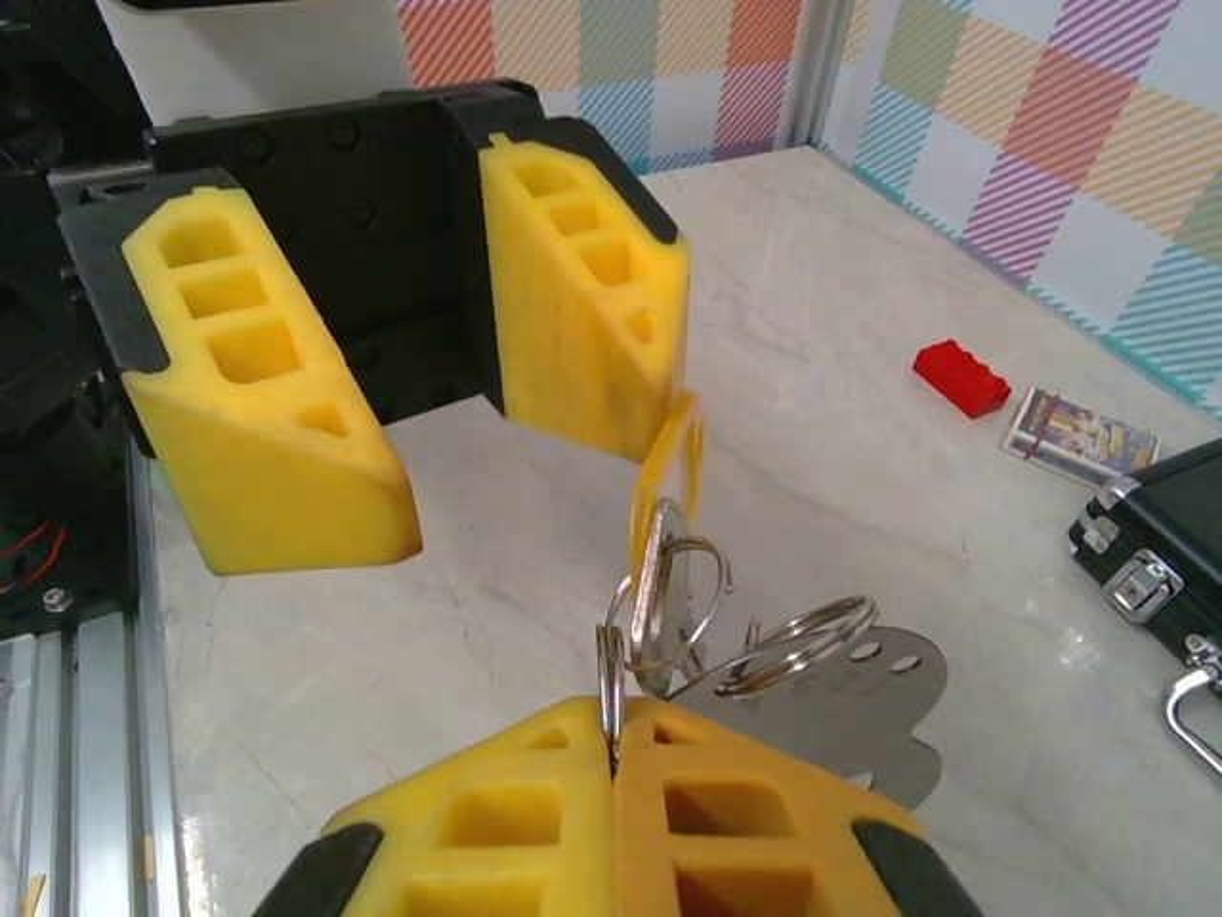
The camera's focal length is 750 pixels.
> In a photo editor, should I drag the small printed card at <1079, 432> right or left to bring it horizontally closer to the yellow-headed key at <669, 449>?
left
> If the camera focused exactly on the red block at <963, 373>, would the yellow-headed key at <669, 449> be blurred because it lies behind the focus or in front of the focus?
in front of the focus
> Which side edge of the image, right or left, would the small printed card at <1079, 432> reach first if pushed sideways along the shortest route out?
right
> To place a cup beside the red block at <963, 373> on the side away from the yellow-headed key at <669, 449>, should it go left or right of the red block at <963, 373> in the image?
right
> For the shortest reach from an image edge to the red block at <963, 373>, should the arm enter from the right or left edge?
right
